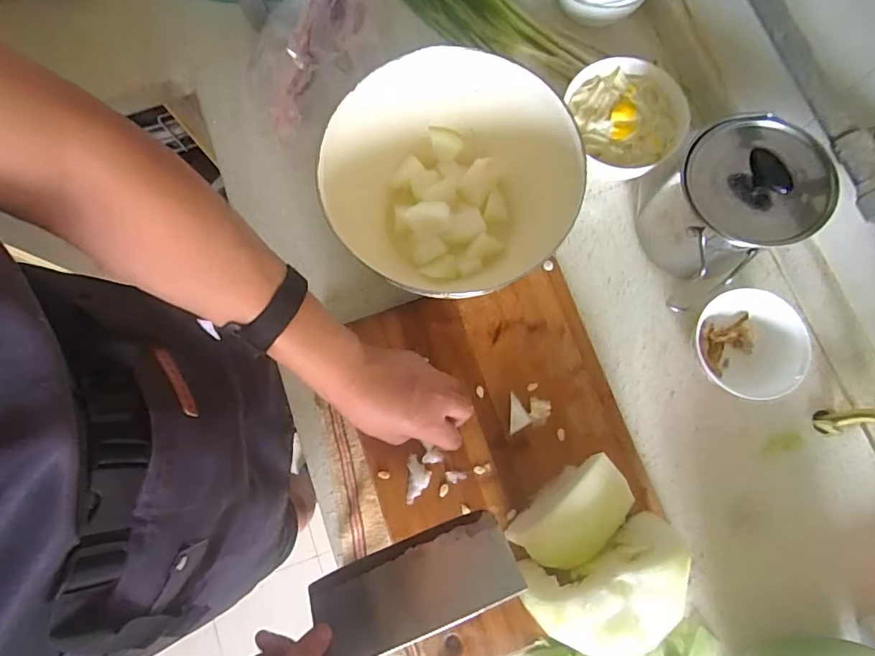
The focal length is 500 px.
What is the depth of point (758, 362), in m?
0.495
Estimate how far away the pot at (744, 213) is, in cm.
52.7
